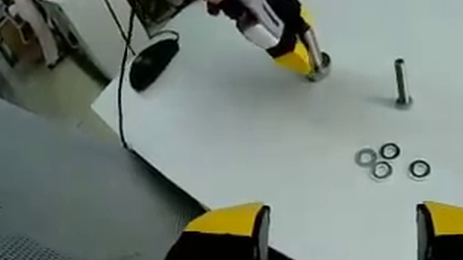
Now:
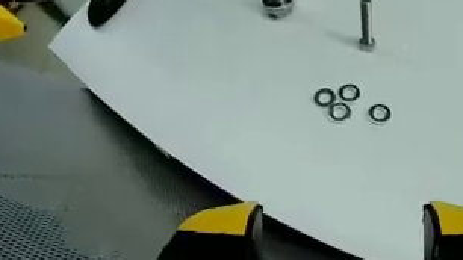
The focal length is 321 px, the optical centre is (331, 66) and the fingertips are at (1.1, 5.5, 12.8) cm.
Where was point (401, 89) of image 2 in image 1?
[439, 142]
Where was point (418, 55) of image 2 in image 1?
[453, 108]
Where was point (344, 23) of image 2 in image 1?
[380, 84]
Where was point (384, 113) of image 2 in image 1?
[424, 169]
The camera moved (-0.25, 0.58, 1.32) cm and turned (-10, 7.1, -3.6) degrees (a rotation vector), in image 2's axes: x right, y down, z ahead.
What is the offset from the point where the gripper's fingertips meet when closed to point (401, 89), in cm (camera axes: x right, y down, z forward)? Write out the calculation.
Match in image 1: (439, 142)
Lens distortion: too large to triangulate
Depth ≈ 27.9 cm
Right of the camera ≈ 6.3 cm
Down from the camera ≈ 2.1 cm
Offset = (right, down, depth) - fingertips = (6.3, 2.1, 27.9) - (1.1, 5.5, 12.8) = (5.2, -3.4, 15.1) cm
Would closing now pinch that exact spot? no
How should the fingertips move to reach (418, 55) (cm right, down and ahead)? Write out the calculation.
Match in image 1: (453, 108)
Lens distortion: too large to triangulate
Depth ≈ 29.9 cm
Right of the camera ≈ 8.3 cm
Down from the camera ≈ -1.1 cm
Offset = (right, down, depth) - fingertips = (8.3, -1.1, 29.9) - (1.1, 5.5, 12.8) = (7.2, -6.6, 17.1) cm
Would closing now pinch that exact spot? no
